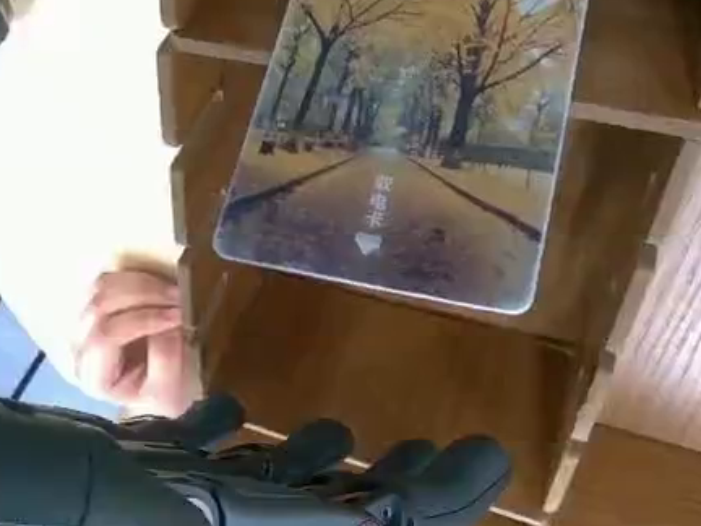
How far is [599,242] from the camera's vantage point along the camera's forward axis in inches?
7.24

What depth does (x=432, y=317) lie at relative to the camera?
0.216 m

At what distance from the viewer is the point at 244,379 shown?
20.7 centimetres

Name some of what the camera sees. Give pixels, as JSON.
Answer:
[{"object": "card", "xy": [412, 114]}]

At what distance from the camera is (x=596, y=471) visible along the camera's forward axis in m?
0.216

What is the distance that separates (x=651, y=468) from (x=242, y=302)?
0.443 feet

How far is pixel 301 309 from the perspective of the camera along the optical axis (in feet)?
0.714

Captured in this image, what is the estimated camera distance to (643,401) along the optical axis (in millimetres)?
217

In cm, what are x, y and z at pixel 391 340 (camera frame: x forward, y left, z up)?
(21.2, -1.2, -2.3)

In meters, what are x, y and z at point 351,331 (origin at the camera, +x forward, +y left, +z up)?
(0.213, 0.000, -0.021)

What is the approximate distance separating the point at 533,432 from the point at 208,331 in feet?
0.311

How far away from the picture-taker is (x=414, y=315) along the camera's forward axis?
0.216 m

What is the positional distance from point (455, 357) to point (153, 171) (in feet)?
0.593

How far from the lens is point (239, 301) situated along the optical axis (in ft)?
0.699

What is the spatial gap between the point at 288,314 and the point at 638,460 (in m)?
0.117
